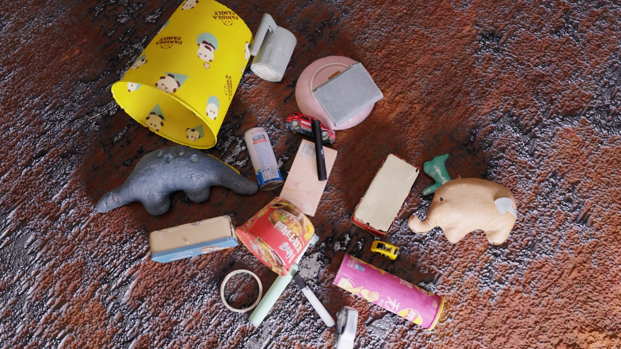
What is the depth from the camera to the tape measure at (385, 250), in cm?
92.1
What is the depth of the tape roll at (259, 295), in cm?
91.8
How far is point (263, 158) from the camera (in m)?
0.957
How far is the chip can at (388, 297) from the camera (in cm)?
88.9
